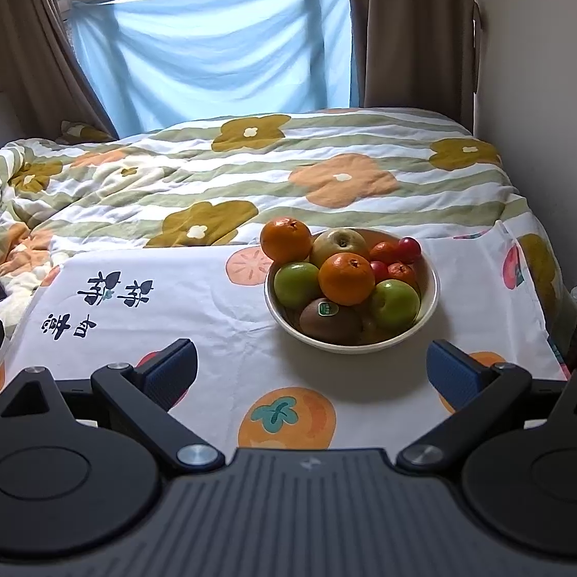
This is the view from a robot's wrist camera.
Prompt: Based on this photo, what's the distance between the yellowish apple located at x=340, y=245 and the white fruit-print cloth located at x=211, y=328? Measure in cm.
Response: 18.0 cm.

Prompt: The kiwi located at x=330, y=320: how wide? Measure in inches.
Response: 1.6 in.

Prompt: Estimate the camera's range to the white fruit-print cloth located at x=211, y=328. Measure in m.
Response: 0.440 m.

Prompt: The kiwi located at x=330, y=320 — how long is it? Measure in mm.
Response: 64 mm.

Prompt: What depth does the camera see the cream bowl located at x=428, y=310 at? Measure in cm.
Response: 39.8 cm.

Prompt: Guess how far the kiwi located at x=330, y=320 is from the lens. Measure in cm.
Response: 38.6 cm.

